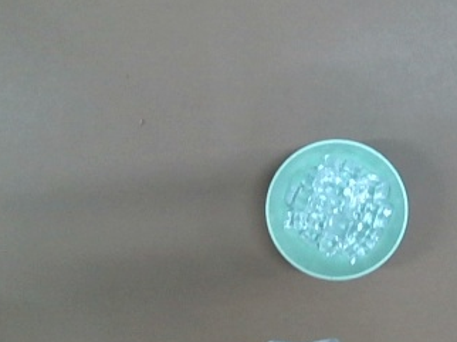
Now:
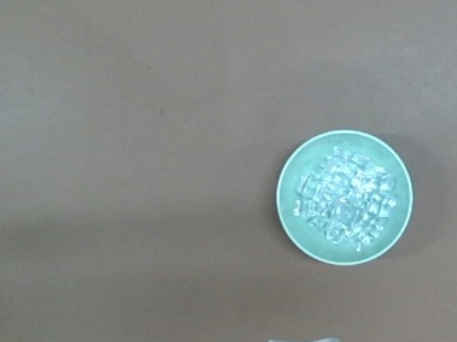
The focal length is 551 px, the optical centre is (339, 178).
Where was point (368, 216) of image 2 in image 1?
[362, 226]
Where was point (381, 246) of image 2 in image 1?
[376, 257]
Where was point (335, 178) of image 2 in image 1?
[327, 188]
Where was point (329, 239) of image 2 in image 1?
[323, 251]
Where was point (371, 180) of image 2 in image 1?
[364, 190]
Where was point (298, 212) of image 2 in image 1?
[289, 224]
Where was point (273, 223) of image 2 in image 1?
[263, 236]
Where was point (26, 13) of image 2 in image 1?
out of view
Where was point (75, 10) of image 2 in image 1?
[46, 17]
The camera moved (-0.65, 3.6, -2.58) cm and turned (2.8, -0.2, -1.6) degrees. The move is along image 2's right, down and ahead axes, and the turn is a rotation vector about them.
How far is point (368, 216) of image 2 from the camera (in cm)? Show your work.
Same point in image 1: (362, 226)
Lens distortion: small
With the camera's turn undone = (362, 226) rotated by (-2.8, 0.2, 1.6) degrees = (362, 254)
Shift in y = 254 - 216 = 38 px
Pixels from centre = 254 - 178 = 76 px
Depth = (focal length * move down - pixels from centre * move ahead) / shift = (551 * 3.6 - 76 * (-2.58)) / 38 = (1983.6 - (-196.08)) / 38 = 2179.68 / 38 = 57.4 cm
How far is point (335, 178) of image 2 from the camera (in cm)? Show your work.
Same point in image 1: (327, 188)
Lens distortion: small
With the camera's turn undone = (327, 188) rotated by (-2.8, 0.2, 1.6) degrees = (328, 215)
Shift in y = 215 - 178 = 37 px
Pixels from centre = 215 - 178 = 37 px
Depth = (focal length * move down - pixels from centre * move ahead) / shift = (551 * 3.6 - 37 * (-2.58)) / 37 = (1983.6 - (-95.46)) / 37 = 2079.06 / 37 = 56.2 cm
